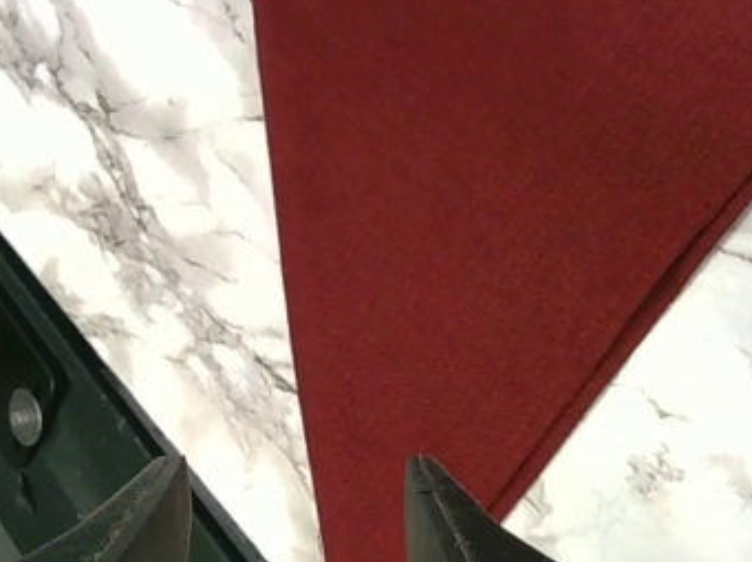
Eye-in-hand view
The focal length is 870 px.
Where is the napkin at column 545, row 120 left-right relative to the gripper fingers, and how far? Answer in a sentence. Relative to the jaws, the side-to-side position of the napkin at column 545, row 120 is 71 mm right.
